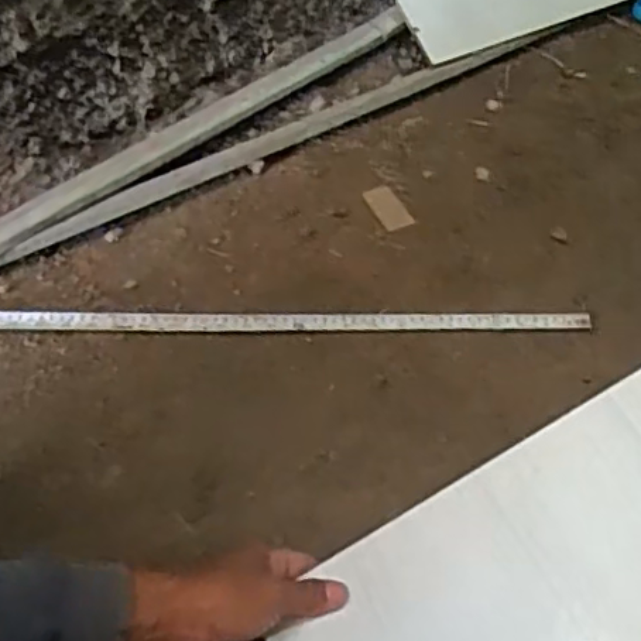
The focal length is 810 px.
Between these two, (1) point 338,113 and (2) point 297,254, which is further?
(1) point 338,113

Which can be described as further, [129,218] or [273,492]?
[129,218]

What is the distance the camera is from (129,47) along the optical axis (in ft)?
2.861

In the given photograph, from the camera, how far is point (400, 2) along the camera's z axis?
3.521 feet

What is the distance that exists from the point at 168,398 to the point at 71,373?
0.100 m

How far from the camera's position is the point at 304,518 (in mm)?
707

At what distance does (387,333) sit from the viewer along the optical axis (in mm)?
826

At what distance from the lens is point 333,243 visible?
0.913 meters

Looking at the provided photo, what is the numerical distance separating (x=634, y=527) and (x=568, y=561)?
69 mm

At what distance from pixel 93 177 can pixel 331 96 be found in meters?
0.335

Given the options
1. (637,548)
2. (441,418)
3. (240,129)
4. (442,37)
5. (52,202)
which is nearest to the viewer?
(637,548)

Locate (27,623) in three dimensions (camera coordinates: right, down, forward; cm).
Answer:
(-16.8, 17.2, 49.3)

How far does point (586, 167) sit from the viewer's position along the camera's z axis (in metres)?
1.023

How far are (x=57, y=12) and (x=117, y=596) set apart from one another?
0.553 metres

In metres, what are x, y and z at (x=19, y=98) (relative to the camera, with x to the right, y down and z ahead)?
(-0.310, -0.230, 0.824)

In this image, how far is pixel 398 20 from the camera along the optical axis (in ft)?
3.567

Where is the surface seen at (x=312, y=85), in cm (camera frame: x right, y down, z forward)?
(-1.0, -31.1, 104.0)

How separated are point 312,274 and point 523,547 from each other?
36.0 cm

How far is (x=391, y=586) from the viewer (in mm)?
639

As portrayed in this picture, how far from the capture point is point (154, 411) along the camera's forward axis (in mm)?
768

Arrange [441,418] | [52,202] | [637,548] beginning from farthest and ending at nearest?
1. [52,202]
2. [441,418]
3. [637,548]

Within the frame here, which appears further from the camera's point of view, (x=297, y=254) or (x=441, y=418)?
(x=297, y=254)

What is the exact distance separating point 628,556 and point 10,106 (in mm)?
719
